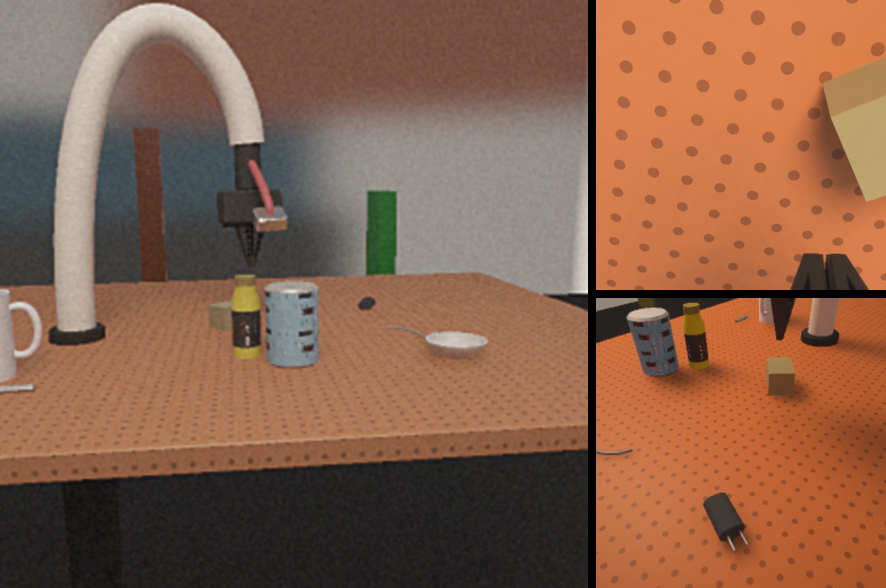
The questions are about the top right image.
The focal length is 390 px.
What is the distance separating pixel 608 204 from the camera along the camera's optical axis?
230 mm

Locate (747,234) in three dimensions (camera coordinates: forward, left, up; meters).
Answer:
(0.229, -0.004, -0.053)

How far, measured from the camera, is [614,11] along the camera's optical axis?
178 millimetres

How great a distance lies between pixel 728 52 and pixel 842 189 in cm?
9.4

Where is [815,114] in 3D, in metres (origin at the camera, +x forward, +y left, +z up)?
(0.190, -0.037, 0.015)

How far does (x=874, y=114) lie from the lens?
0.470 feet

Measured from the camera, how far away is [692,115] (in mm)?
198

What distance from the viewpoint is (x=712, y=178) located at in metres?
0.213

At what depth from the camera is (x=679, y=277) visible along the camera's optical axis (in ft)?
0.824

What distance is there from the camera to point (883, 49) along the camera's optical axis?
0.172 metres

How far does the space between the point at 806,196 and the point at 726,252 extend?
63 mm

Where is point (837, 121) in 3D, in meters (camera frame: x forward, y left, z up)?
(0.146, -0.037, 0.009)

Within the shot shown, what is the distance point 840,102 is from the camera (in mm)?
153

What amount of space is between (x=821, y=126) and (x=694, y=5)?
83mm

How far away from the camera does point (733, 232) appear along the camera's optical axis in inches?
9.03
